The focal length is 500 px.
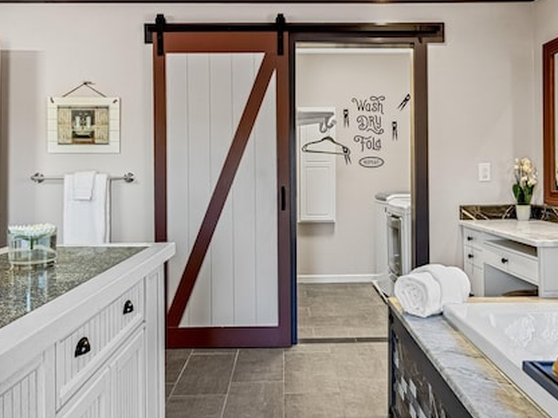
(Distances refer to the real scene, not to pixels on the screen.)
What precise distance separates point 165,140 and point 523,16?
8.68 feet

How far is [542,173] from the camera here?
335cm

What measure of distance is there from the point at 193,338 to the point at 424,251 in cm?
171

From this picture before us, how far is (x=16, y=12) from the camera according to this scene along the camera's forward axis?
3.46 m

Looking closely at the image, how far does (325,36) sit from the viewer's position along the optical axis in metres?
3.41

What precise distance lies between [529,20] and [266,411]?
3.07m

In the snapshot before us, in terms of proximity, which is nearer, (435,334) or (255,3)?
(435,334)

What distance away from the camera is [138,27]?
11.3ft

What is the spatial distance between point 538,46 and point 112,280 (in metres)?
3.24

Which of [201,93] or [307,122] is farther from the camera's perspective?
[307,122]

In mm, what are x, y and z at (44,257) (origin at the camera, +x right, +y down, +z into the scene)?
(-702, 144, 1561)

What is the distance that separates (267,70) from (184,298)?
1.67m

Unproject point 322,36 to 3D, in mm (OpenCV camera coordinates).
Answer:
(304, -1197, 3409)

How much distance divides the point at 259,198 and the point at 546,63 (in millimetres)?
2141

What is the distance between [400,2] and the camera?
3.38 meters

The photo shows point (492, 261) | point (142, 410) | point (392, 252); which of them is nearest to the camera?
point (142, 410)

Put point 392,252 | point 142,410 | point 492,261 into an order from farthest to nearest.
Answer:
point 392,252 → point 492,261 → point 142,410

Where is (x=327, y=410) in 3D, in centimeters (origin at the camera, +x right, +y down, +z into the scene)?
(25, 102, 260)

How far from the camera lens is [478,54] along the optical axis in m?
3.41

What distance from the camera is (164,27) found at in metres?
3.41

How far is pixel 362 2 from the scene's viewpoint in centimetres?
339

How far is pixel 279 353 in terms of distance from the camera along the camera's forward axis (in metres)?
3.44

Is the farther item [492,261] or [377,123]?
[377,123]
